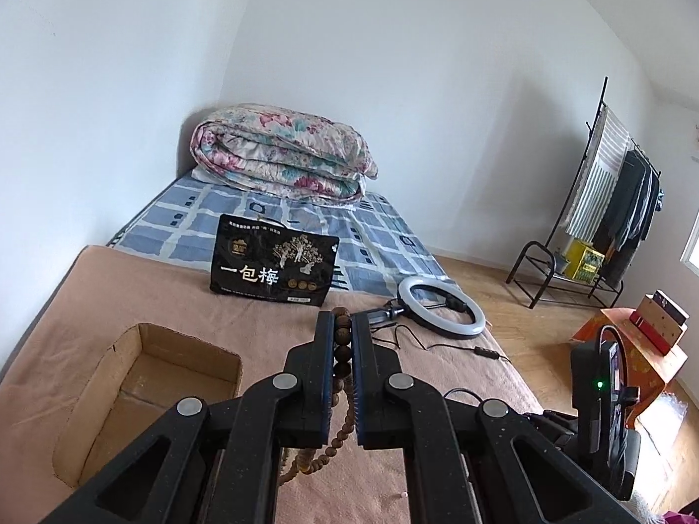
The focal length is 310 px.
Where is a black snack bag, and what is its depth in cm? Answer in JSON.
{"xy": [260, 260], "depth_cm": 55.9}
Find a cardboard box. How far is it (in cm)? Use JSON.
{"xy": [155, 365], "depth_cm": 35.3}
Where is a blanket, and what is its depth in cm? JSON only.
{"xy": [263, 148], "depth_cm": 109.4}
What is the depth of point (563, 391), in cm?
102.5
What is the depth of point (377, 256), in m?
0.982
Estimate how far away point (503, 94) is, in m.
1.589
